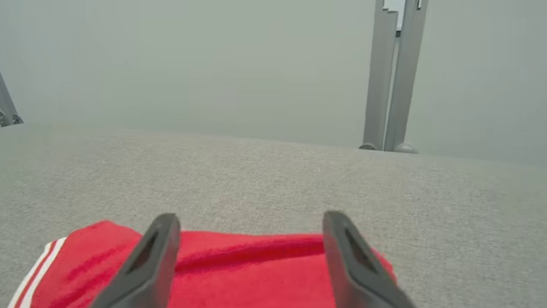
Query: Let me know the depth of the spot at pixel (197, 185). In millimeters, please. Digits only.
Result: 360
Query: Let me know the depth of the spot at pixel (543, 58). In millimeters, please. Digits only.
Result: 600
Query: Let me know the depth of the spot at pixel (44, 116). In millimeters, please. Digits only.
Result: 992
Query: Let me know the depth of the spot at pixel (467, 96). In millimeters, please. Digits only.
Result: 659
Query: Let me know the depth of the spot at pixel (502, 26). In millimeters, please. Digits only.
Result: 601
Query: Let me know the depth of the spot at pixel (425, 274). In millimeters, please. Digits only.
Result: 250
